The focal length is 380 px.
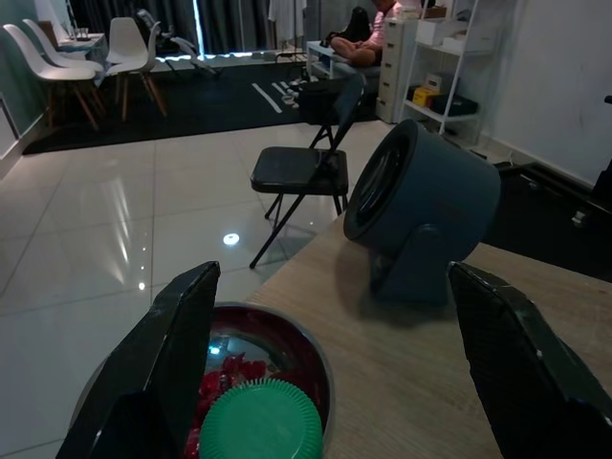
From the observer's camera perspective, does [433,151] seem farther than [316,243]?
No

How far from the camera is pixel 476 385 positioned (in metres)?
0.092

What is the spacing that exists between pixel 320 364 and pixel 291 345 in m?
0.032

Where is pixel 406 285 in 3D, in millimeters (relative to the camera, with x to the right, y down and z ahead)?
(106, 60, 401)

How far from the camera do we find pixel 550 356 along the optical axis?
0.222ft

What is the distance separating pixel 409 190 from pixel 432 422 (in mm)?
198

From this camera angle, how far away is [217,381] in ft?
0.981

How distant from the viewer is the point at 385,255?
1.294ft

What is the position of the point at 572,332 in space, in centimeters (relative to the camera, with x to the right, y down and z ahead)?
(27.4, 10.7, 38.9)

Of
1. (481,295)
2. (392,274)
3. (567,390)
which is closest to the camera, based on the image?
(567,390)

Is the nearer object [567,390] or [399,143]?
[567,390]

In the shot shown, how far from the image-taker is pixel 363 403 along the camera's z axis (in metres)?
0.326

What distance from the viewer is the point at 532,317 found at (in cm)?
7.6

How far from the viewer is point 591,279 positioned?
0.454 meters

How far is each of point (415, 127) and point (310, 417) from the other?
0.305 metres

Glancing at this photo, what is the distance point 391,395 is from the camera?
0.332m

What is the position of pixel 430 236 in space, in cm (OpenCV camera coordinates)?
(11.8, 0.8, 36.3)

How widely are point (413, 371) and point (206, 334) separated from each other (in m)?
0.306

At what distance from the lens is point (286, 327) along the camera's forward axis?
0.309 m

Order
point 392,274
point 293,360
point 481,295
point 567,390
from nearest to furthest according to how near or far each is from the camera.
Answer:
point 567,390, point 481,295, point 293,360, point 392,274

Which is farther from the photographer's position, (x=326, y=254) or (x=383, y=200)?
(x=326, y=254)

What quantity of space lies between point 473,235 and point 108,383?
35.5 cm

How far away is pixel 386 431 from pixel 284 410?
8.63 inches
